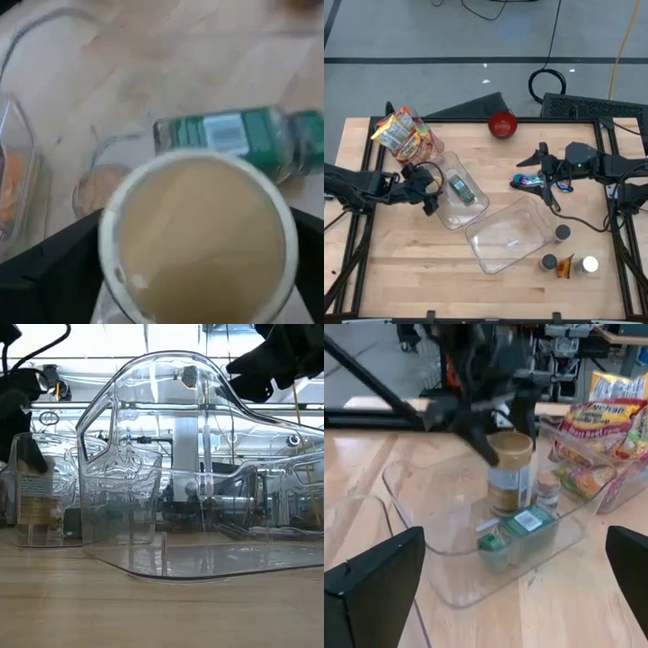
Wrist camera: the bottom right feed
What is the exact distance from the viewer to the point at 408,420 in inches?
25.29

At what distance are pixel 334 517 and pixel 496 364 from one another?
1.060ft

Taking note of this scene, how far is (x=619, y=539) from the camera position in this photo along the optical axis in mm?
97

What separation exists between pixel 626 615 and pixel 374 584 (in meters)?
0.339

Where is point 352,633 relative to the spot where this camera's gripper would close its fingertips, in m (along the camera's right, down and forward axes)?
(-0.039, 0.012, -0.048)

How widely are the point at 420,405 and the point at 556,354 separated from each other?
1994 millimetres

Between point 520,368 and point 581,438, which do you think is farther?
point 581,438

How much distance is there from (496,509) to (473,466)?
0.169 m

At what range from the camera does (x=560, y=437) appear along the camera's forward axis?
0.449 metres

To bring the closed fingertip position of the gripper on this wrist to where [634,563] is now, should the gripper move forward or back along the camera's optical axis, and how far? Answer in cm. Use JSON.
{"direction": "back", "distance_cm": 2.1}

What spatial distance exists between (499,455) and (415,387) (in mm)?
2757

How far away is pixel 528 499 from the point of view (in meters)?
0.396

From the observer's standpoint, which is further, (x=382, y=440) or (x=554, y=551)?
(x=382, y=440)

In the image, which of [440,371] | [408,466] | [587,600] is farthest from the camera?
[440,371]

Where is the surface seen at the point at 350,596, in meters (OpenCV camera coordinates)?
(-0.028, 0.023, 0.060)

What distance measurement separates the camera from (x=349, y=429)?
657 millimetres

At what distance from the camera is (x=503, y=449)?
36.2cm

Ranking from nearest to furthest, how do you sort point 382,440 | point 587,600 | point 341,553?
point 587,600 → point 341,553 → point 382,440

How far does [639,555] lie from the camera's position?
0.283ft

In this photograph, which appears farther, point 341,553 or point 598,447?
point 598,447

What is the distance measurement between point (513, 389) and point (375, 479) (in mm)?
300

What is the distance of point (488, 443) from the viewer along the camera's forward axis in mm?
353

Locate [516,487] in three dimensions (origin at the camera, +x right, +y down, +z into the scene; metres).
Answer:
(0.040, 0.002, 0.375)

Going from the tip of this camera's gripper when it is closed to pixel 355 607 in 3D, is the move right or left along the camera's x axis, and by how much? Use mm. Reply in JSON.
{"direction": "left", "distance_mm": 39}

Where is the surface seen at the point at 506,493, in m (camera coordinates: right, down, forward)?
(0.026, 0.010, 0.381)

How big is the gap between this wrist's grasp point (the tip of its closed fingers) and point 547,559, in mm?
296

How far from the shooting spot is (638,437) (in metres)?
0.485
